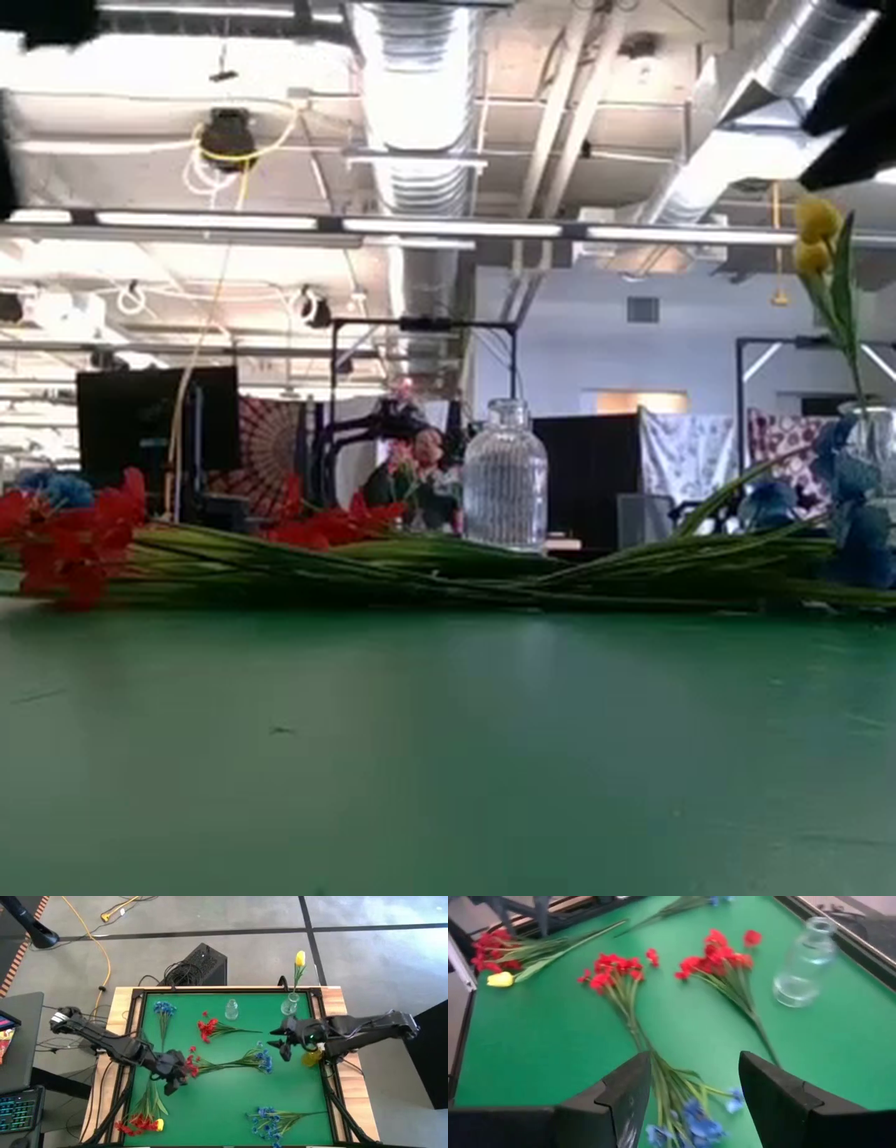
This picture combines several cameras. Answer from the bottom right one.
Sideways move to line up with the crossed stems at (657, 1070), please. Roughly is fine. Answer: Lining my fingers up with the crossed stems at (657, 1070) takes a sideways move of 4cm left.
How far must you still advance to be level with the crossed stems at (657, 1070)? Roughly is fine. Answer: The remaining forward travel before the fingers are even with the crossed stems at (657, 1070) is 19cm.
